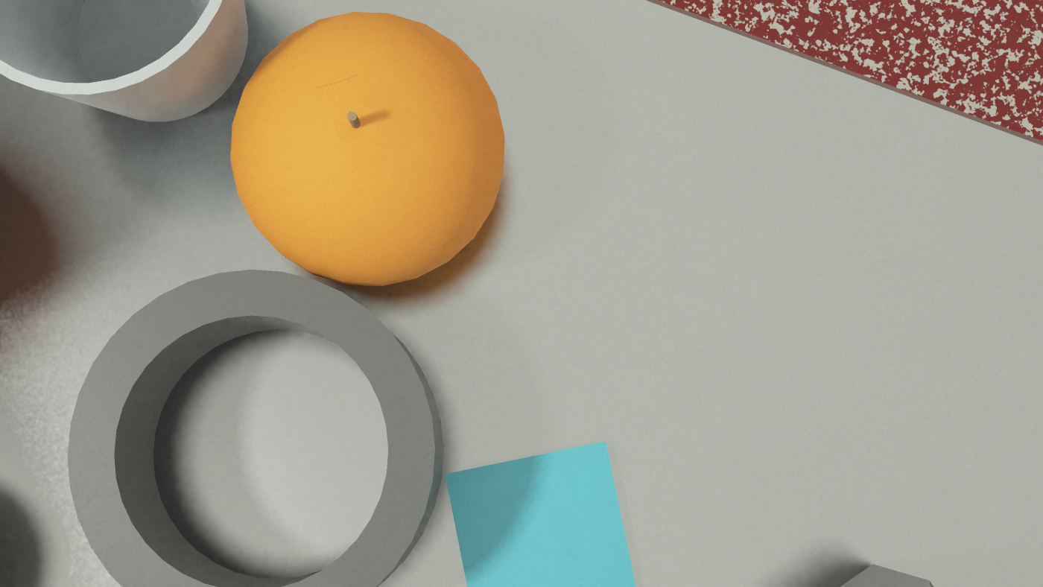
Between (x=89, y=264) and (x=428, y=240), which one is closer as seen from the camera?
(x=428, y=240)

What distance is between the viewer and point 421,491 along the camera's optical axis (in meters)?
0.457

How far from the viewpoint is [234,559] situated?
50.3 cm

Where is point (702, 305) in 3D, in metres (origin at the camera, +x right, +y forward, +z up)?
(0.056, 0.510, -0.004)

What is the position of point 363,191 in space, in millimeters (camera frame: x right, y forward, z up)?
(-42, 444, 27)

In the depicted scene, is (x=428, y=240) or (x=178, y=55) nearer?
(x=178, y=55)

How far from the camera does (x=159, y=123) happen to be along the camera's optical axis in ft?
1.695

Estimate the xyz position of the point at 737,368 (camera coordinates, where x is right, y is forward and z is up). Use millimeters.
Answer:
(66, 508, -23)

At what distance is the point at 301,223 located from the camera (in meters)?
0.451

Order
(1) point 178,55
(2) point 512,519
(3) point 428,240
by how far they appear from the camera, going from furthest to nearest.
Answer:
(2) point 512,519 > (3) point 428,240 > (1) point 178,55

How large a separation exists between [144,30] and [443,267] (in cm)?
11.9

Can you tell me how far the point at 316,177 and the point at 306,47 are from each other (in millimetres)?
38

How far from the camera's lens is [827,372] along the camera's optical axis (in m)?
0.508

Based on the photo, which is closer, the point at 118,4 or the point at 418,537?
the point at 418,537

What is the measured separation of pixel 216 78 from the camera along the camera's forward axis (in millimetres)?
489

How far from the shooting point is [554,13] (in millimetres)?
520

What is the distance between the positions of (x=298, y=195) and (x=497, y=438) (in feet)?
0.349

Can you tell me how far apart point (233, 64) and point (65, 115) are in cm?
6.0

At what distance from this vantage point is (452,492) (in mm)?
501

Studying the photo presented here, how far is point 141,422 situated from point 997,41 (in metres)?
0.987

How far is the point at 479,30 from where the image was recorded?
0.519 meters

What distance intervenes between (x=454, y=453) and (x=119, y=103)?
0.145m

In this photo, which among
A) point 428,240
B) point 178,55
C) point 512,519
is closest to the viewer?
point 178,55
